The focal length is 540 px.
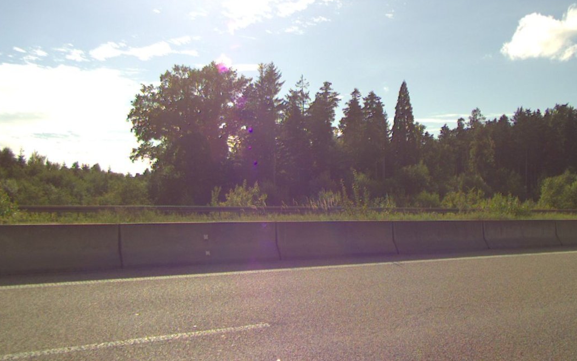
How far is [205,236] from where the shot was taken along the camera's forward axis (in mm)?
11090

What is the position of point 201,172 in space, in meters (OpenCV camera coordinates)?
(-12.03, -0.99, 73.31)

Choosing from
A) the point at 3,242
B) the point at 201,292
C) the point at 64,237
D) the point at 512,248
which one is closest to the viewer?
the point at 201,292

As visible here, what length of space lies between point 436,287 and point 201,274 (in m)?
3.87

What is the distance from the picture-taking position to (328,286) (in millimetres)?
8420

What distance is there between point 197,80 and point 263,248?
7008cm

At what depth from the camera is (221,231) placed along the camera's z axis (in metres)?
11.3

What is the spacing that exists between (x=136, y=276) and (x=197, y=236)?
7.67 feet

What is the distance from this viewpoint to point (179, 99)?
72.0m

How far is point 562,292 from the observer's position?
27.5 feet

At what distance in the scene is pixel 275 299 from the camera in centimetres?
722

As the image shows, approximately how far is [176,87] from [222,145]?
10974mm

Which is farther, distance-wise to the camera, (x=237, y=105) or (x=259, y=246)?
(x=237, y=105)

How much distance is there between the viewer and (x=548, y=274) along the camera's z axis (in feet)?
33.9

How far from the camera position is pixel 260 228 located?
38.8ft

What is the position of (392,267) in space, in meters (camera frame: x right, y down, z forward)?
(2.04, 1.65, 10.78)

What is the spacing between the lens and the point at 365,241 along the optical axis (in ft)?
43.9

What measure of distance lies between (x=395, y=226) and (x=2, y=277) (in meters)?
9.34

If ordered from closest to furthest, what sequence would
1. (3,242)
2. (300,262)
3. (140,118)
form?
1. (3,242)
2. (300,262)
3. (140,118)

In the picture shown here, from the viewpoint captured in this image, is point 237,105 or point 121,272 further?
point 237,105

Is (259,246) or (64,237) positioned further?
(259,246)

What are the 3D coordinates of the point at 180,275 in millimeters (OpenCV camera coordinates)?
(-1836, 1536, 9007)

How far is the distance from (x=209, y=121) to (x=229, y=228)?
208 ft
